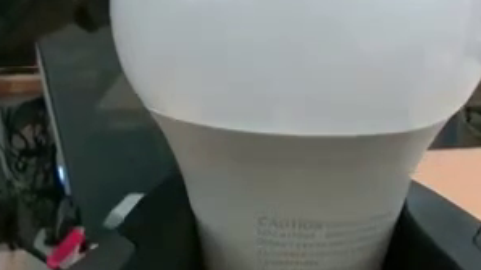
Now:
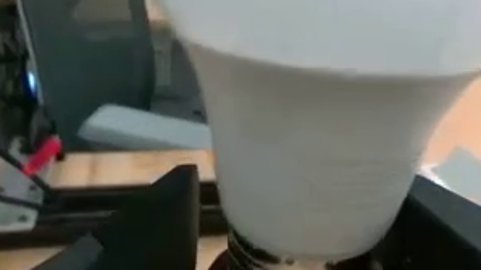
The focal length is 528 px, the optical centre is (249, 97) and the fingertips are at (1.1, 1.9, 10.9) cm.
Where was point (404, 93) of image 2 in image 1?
[368, 151]
